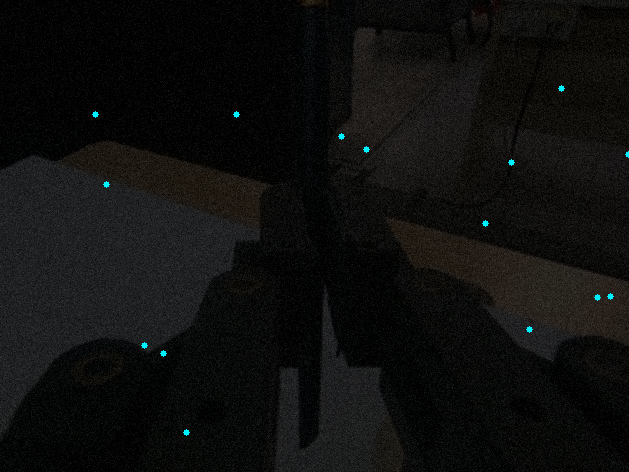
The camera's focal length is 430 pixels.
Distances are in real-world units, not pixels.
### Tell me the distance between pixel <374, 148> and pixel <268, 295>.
2.01 metres

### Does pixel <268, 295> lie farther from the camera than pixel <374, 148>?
nope

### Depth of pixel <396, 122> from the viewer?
2.23 metres

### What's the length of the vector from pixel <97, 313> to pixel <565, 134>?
1.39 metres

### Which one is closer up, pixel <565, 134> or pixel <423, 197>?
pixel <565, 134>

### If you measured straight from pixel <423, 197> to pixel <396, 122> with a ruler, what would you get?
0.70 metres

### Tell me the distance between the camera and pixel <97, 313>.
0.32 metres

